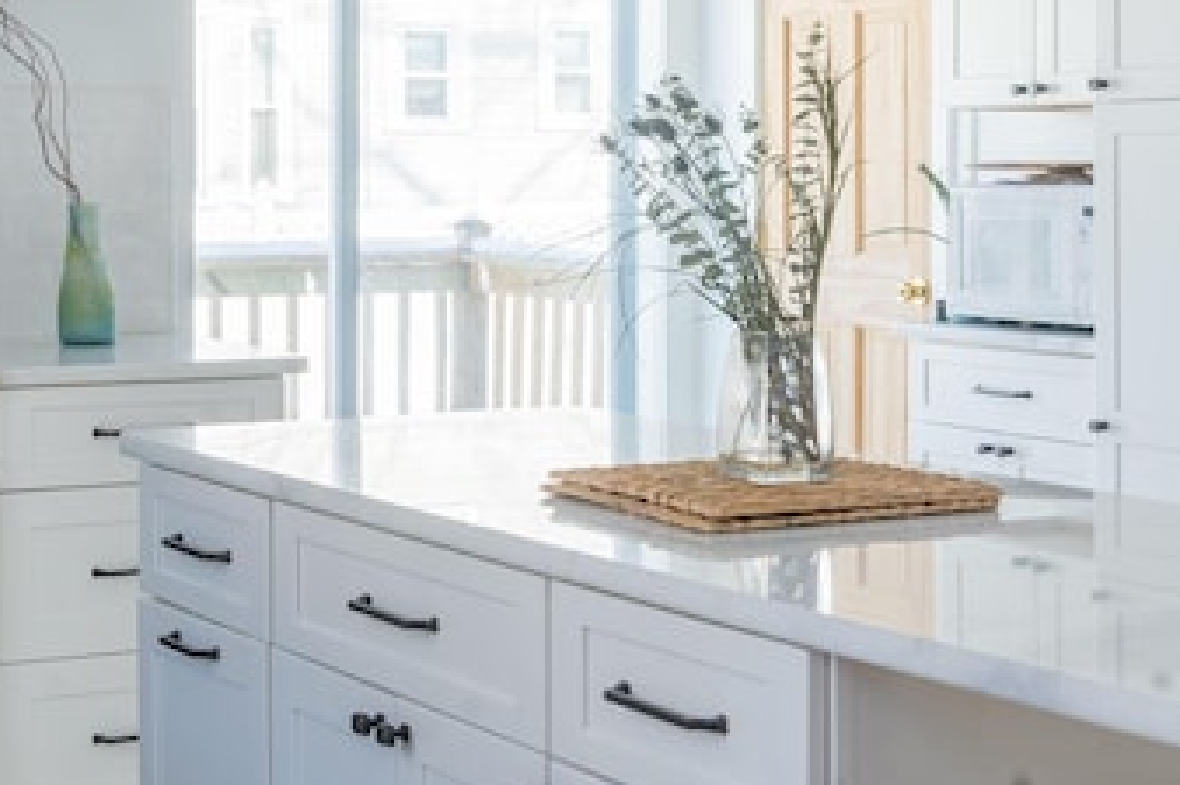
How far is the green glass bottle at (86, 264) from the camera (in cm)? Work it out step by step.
Edges: (87, 200), (86, 348)
Real size ≈ 28.2 cm
Size in pixels = √((87 − 86)² + (348 − 200)²) = 148 px
Focal length ≈ 2480 px
Distance = focal length × real size ÷ size in pixels = 2480 × 28.2 ÷ 148 = 472.5 cm
